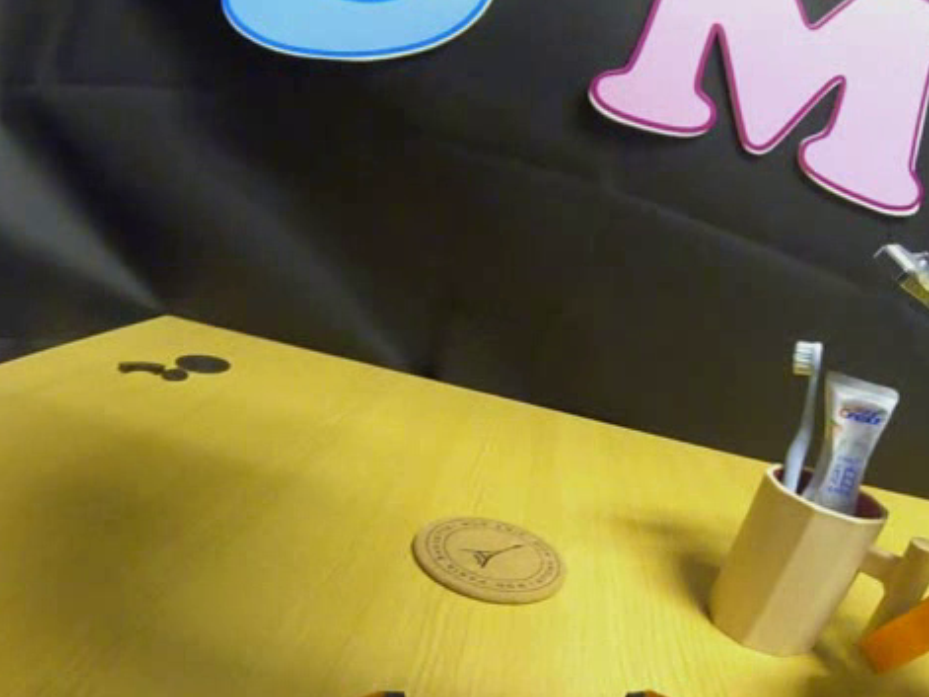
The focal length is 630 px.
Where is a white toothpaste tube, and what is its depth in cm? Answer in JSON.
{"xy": [858, 401], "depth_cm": 32.9}
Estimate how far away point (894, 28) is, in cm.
45.1
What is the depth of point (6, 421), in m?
0.330
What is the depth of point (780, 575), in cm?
31.4
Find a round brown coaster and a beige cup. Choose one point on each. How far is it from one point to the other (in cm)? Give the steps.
Round brown coaster: at (492, 559), depth ~ 36.2 cm
Beige cup: at (797, 553), depth ~ 30.6 cm
Offset across the image ~ 16.4 cm
Depth offset = 36.2 - 30.6 = 5.6 cm
Total distance = sqrt(offset across the image**2 + depth offset**2) = sqrt(16.4**2 + 5.6**2) = 17.3 cm
